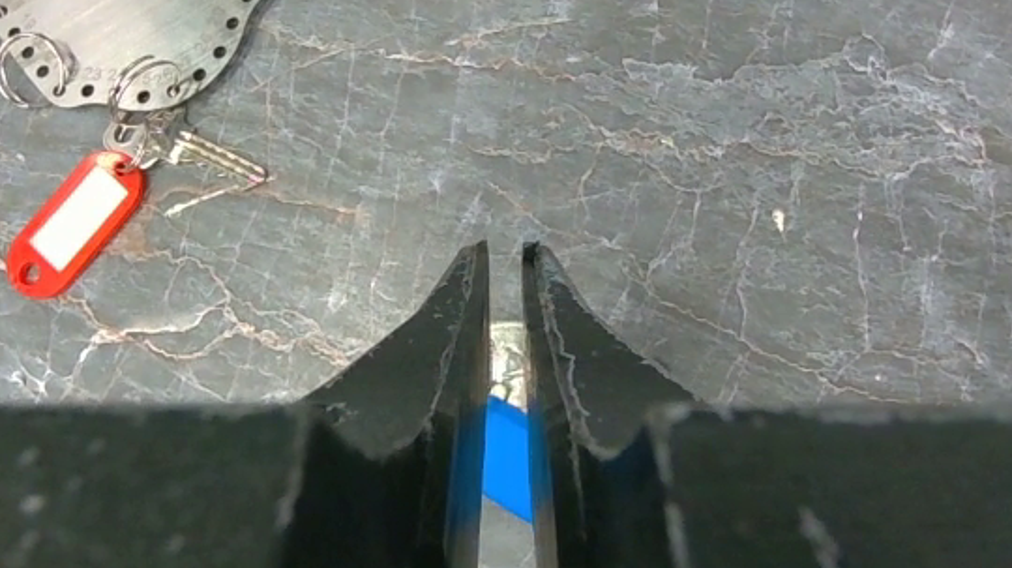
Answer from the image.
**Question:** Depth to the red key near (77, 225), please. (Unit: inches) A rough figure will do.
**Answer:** It's about 9 in away.

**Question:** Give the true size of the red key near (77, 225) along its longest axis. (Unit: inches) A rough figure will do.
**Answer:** Around 2 in long.

